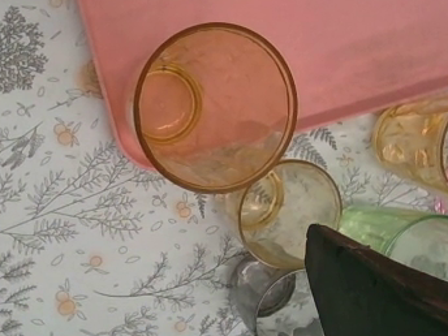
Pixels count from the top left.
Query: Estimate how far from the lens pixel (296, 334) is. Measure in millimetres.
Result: Around 415 mm.
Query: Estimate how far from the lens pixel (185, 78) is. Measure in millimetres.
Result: Around 378 mm.
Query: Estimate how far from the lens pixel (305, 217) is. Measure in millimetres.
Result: Around 391 mm.
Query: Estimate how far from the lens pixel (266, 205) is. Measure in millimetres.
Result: Around 421 mm.
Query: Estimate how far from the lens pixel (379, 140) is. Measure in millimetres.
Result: Around 439 mm.
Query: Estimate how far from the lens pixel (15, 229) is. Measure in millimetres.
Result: Around 360 mm.
